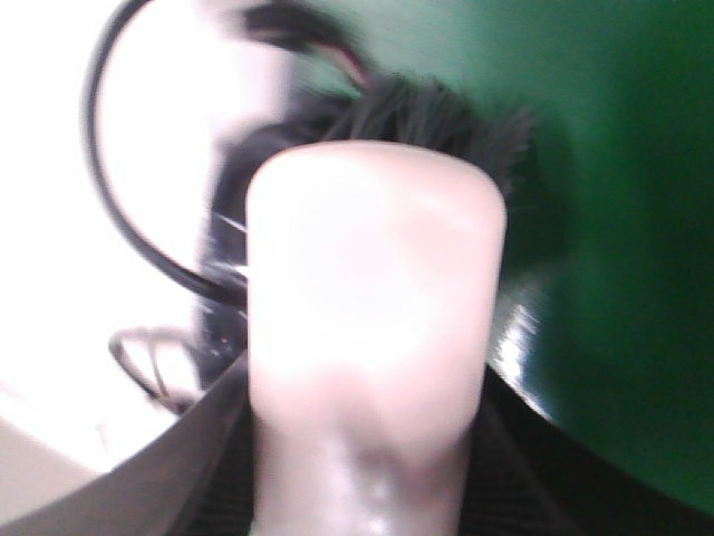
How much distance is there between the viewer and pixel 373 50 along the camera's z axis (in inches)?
6.44

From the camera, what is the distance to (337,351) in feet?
0.304

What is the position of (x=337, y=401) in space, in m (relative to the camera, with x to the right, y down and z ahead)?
(-0.003, 0.025, 0.093)

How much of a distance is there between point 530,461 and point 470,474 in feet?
0.099

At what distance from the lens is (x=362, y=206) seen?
0.292 feet

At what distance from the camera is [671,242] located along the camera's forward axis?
14.9 cm

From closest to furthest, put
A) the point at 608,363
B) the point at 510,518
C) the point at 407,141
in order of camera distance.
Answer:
the point at 510,518 → the point at 407,141 → the point at 608,363

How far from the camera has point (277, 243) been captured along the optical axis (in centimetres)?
9.6

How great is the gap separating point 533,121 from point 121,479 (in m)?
0.130

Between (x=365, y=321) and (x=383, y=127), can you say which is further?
(x=383, y=127)

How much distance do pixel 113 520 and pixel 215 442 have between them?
26 millimetres

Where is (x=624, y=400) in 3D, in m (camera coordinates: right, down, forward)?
(0.079, 0.044, 0.165)

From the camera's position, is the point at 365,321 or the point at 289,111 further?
the point at 289,111

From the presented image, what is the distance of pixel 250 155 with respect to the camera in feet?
0.590

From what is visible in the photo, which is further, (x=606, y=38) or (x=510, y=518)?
(x=606, y=38)

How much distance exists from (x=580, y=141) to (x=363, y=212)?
3.47 inches

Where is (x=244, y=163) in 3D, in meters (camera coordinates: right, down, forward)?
(-0.037, -0.029, 0.180)

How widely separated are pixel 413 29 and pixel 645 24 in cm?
5.9

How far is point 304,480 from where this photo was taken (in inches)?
3.79

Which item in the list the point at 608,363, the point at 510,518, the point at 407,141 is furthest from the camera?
the point at 608,363

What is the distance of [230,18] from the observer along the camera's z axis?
18.3cm

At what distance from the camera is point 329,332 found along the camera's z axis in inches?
3.65

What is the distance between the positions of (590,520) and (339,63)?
142 millimetres
